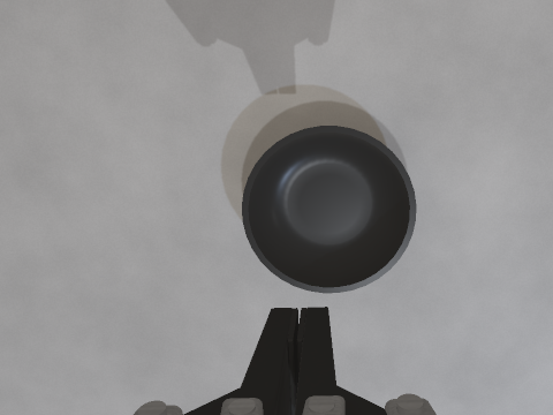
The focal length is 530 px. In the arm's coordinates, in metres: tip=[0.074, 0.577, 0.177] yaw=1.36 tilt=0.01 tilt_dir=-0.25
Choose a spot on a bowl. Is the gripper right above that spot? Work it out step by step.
Bowl: at (328, 209)
Where the gripper would land: (317, 209)
Gap right in the picture ≈ 0.006 m
Gap up in the picture ≈ 0.000 m
Picture right, in the arm's axes = (cos(yaw), sin(yaw)) = (cos(1.36), sin(1.36)) = (0.209, 0.978)
Picture up, in the arm's axes = (-sin(yaw), cos(yaw)) = (-0.978, 0.209)
Move = gap right × picture right + gap up × picture up = 0.006 × (0.209, 0.978) + 0.000 × (-0.978, 0.209) = (0.001, 0.006) m
New position = tip + move = (0.074, 0.577) + (0.001, 0.006) = (0.075, 0.583) m
Distance to move = √(0.001² + 0.006²) = 0.006 m
Lined up (within 0.02 m)? 0.006 < 0.02, so yes
